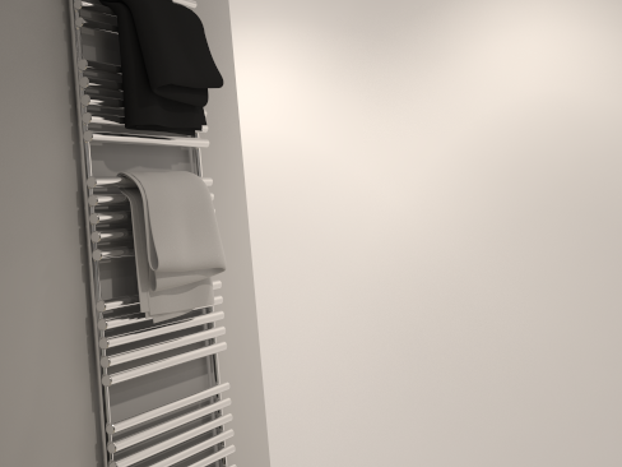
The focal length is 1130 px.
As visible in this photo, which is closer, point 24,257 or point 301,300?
point 24,257

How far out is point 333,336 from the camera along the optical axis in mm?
4210

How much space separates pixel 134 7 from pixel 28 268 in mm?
571

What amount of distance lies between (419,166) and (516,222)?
1.33ft

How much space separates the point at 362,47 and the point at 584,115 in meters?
0.86

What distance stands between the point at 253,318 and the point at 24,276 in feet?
2.95

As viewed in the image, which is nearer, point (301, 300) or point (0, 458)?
point (0, 458)

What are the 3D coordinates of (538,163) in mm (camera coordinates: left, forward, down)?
(-789, 3880, -239)

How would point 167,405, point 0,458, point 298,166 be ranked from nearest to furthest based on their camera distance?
point 0,458 < point 167,405 < point 298,166

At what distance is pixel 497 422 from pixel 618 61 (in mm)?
1314

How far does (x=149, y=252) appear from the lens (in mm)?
2271

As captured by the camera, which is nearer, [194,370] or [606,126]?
[194,370]

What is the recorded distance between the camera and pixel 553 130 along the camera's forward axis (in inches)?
152

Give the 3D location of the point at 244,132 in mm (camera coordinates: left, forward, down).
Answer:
(254, 4315, -387)

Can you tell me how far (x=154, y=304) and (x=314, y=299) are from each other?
1954 millimetres

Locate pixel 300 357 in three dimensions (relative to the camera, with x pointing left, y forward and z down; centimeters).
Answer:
(4, 426, 45)

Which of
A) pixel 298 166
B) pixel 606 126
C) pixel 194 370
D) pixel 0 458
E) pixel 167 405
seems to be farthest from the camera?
pixel 298 166

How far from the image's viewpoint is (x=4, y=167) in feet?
6.61

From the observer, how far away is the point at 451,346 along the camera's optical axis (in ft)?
13.2

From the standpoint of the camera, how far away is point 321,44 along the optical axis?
417 cm

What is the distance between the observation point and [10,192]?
2027 mm

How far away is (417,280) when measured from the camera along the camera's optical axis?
13.4 feet

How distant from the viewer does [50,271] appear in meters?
2.12
